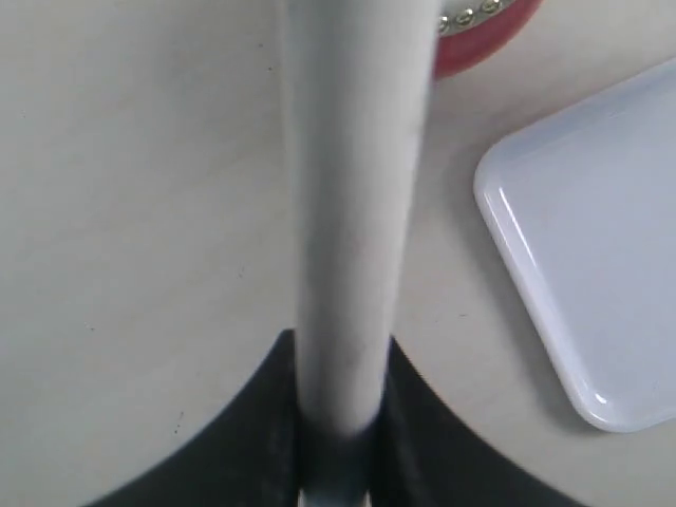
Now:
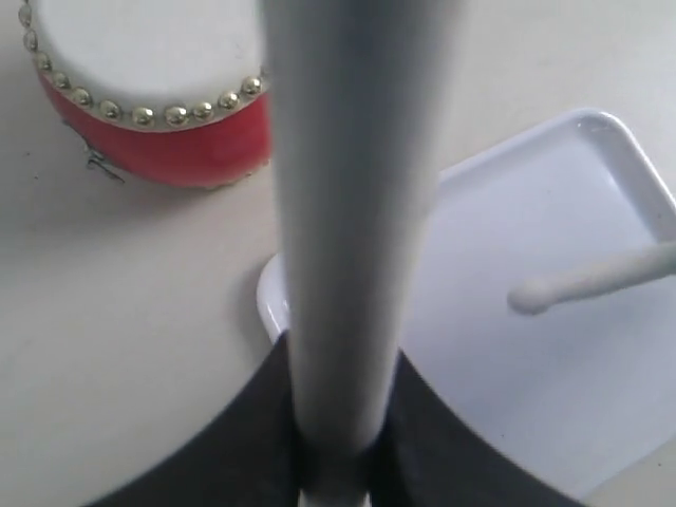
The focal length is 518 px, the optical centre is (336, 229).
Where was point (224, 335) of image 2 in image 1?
[440, 216]
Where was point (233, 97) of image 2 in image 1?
[496, 2]
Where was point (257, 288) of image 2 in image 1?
[474, 176]
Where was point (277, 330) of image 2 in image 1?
[494, 219]
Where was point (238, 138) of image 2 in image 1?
[486, 38]
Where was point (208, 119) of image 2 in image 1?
[468, 25]
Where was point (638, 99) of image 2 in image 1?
out of view
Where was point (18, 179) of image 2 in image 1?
[255, 69]
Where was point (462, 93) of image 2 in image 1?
out of view
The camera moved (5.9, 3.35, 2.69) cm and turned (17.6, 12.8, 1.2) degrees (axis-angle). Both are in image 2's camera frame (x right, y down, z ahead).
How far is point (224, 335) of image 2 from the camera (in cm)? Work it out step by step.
Same point in image 1: (440, 216)
Lens distortion: small
With the camera's turn undone = (440, 216) rotated by (-17.6, -12.8, -1.2) degrees = (325, 377)
Shift in x = 325 − 224 = 101 px
Pixels from centre = 325 − 336 = -11 px
Depth = (focal length × move right − pixels from centre × move ahead) / shift = (518 × 5.9 − (-11) × 2.69) / 101 = (3056.2 − (-29.59)) / 101 = 3085.79 / 101 = 30.6 cm
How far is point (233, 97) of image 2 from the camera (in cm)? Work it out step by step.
Same point in image 1: (496, 2)
Lens distortion: small
With the camera's turn undone = (496, 2) rotated by (-17.6, -12.8, -1.2) degrees = (365, 178)
Shift in x = 365 − 233 = 132 px
Pixels from centre = 365 − 336 = 29 px
Depth = (focal length × move right − pixels from centre × move ahead) / shift = (518 × 5.9 − 29 × 2.69) / 132 = (3056.2 − 78.01) / 132 = 2978.19 / 132 = 22.6 cm
